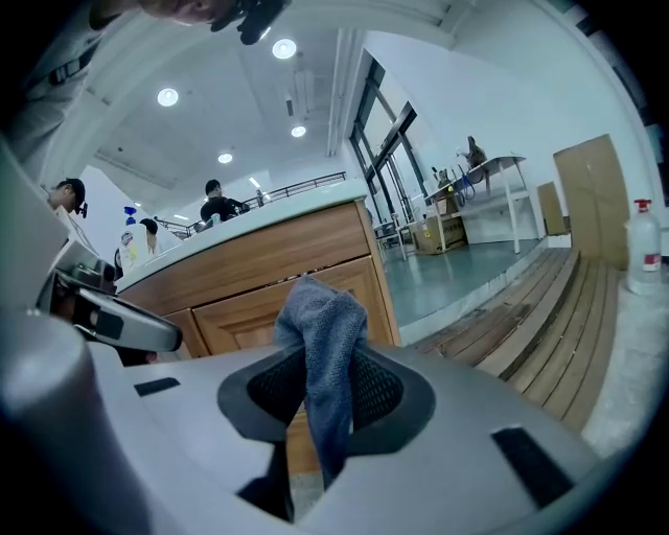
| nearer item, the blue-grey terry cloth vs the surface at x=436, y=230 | The blue-grey terry cloth. |
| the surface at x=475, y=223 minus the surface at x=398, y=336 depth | 4.5 ft. |
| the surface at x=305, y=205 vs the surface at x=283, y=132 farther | The surface at x=283, y=132. |
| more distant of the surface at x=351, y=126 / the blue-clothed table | Not visible. |
